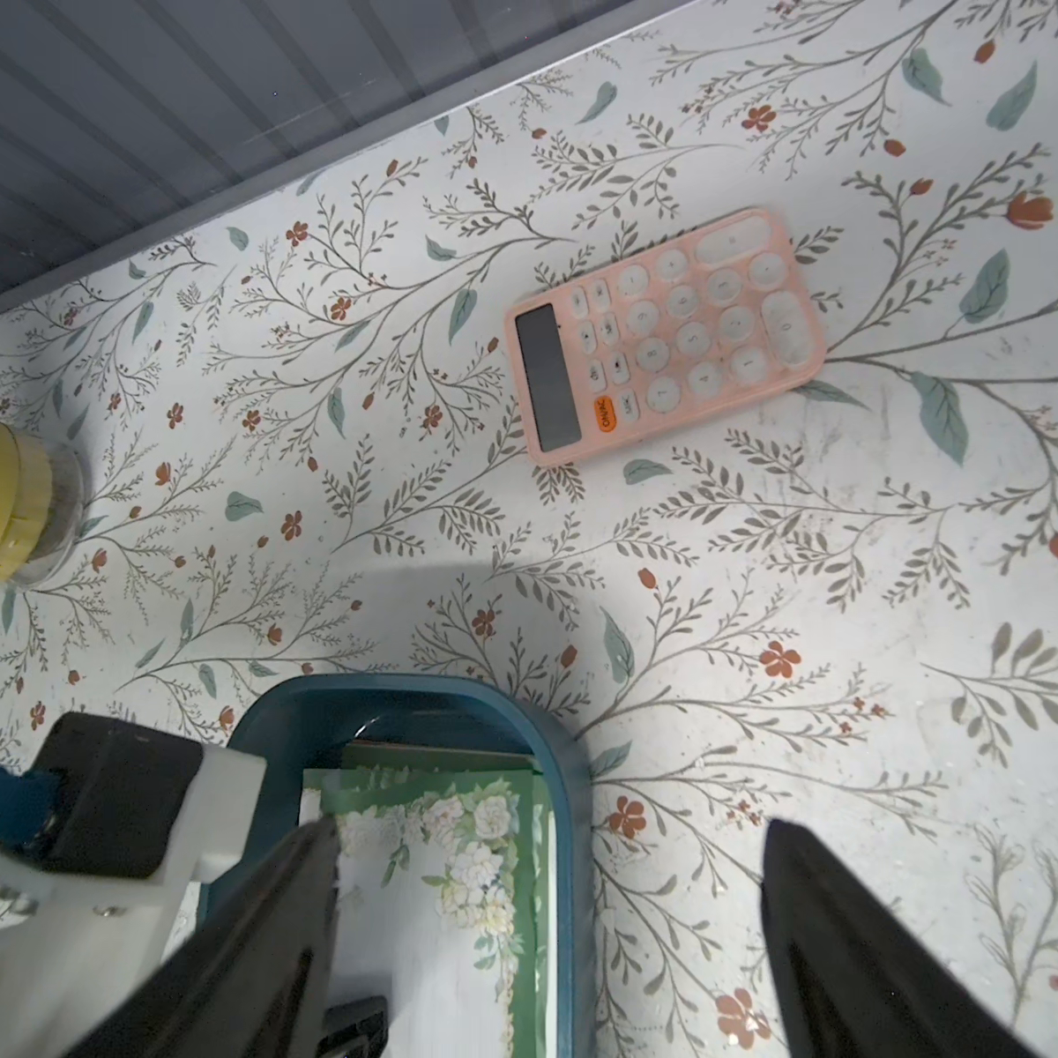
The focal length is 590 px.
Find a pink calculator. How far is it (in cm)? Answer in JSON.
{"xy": [684, 332], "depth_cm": 27.8}
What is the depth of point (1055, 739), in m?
0.211
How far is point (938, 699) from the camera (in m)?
0.226
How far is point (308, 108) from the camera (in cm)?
42.6
